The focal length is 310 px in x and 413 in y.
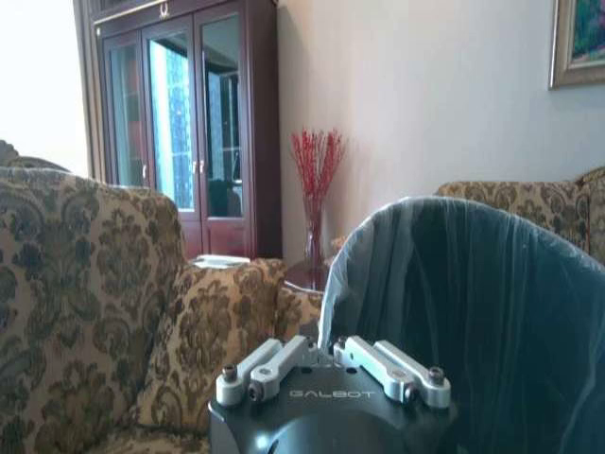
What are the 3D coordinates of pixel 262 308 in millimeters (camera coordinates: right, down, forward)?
(-133, 177, 902)

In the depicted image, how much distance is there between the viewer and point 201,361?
859 millimetres

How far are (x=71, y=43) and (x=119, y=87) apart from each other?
0.40 meters

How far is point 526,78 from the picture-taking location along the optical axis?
6.074ft

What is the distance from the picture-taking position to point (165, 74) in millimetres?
2413

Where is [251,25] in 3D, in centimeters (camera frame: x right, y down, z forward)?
(-37.8, -103.8, 208.6)

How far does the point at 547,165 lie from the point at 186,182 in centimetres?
245.4

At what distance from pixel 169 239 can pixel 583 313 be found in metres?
1.15

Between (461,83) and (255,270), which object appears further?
(461,83)

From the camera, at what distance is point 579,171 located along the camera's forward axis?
5.842 ft

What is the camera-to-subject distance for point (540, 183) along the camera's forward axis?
167.4 cm

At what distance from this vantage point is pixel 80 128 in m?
2.52

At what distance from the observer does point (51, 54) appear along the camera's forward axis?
2349mm

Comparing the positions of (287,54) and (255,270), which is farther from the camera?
(287,54)

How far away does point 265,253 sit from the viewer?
7.476 feet

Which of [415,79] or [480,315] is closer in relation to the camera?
[480,315]

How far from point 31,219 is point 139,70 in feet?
6.69

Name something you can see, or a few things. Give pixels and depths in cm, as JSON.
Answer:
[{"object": "bin", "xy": [472, 313], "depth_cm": 24.5}]
